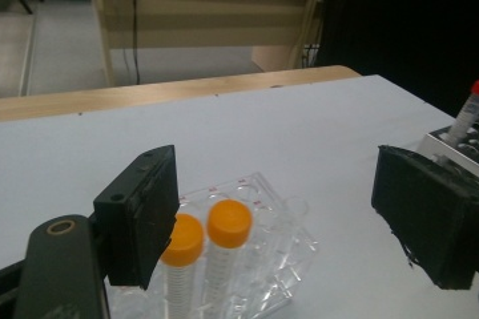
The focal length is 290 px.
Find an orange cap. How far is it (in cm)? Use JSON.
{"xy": [229, 222], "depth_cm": 13.1}
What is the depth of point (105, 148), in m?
0.338
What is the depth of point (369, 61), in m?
1.287
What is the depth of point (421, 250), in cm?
8.0
